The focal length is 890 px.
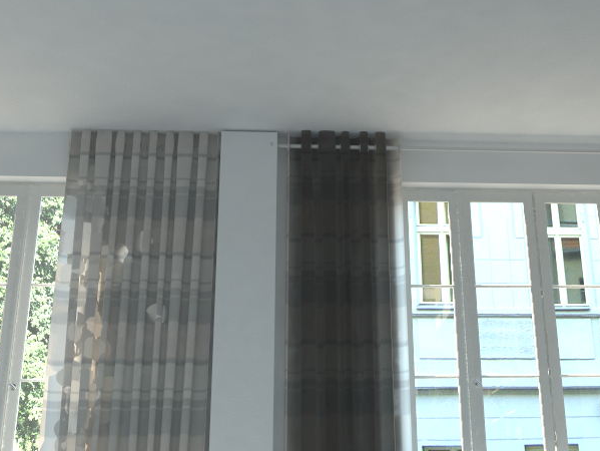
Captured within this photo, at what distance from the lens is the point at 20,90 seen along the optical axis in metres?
5.51

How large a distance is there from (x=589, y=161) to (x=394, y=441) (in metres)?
2.41

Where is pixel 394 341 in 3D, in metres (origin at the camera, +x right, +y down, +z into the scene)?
(0.60, 0.74, 5.68)

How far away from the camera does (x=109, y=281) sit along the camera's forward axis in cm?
568

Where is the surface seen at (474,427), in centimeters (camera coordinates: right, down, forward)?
(111, 128, 562)

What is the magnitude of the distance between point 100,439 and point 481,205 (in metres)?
2.90

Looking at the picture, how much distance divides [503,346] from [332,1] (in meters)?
2.61

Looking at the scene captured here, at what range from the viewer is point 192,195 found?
596cm

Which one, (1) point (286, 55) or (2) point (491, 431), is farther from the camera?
(2) point (491, 431)

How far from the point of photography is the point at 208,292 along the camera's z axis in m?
5.73

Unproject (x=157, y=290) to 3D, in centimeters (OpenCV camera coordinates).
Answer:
(-89, 40, 567)

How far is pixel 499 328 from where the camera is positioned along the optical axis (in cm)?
584

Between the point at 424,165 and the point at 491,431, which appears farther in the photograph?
the point at 424,165

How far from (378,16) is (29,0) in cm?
177

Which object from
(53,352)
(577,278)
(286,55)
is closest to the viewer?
(286,55)

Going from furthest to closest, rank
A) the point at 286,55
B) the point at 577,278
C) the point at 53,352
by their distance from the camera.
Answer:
1. the point at 577,278
2. the point at 53,352
3. the point at 286,55

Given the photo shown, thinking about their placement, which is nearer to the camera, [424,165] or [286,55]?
[286,55]

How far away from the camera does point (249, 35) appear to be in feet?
15.9

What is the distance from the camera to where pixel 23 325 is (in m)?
5.78

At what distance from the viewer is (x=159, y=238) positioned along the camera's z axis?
230 inches

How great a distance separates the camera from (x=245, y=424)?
5393 millimetres

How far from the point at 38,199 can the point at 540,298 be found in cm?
342

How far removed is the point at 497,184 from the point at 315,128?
133cm
